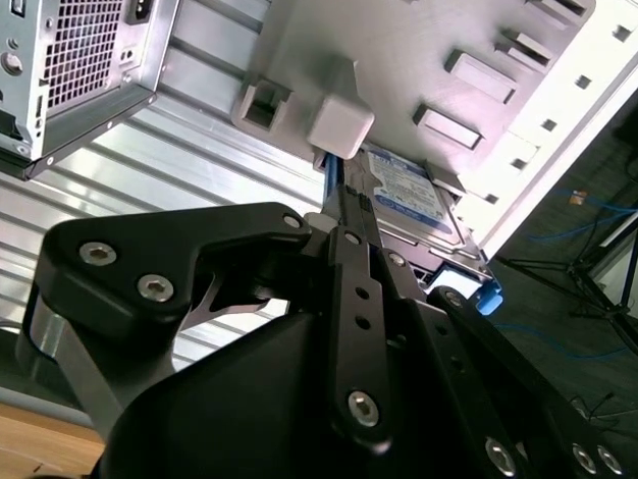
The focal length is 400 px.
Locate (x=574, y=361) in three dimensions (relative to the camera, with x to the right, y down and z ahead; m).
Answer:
(1.035, 0.494, 1.620)

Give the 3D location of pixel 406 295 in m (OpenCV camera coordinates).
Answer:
(0.024, 0.015, 0.110)

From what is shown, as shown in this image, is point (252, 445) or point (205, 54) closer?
point (252, 445)

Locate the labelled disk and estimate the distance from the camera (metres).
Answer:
(412,193), 0.291 metres

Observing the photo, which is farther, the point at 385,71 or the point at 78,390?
the point at 385,71

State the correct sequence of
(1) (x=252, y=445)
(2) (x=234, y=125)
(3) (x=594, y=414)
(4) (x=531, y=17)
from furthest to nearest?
(3) (x=594, y=414)
(2) (x=234, y=125)
(4) (x=531, y=17)
(1) (x=252, y=445)

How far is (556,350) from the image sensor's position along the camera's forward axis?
62.49 inches

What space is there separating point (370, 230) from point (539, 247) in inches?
56.36

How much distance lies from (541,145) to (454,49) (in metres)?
0.121

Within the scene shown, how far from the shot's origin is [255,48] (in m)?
0.317

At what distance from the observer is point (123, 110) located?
288 millimetres

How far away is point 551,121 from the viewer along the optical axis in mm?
343

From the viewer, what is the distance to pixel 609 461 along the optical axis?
8.1cm

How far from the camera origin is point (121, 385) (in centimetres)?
6.8

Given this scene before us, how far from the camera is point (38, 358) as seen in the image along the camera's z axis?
8.1cm

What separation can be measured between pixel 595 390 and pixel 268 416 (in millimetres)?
2132

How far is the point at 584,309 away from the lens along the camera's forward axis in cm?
143.9

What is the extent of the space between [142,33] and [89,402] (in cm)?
30.2
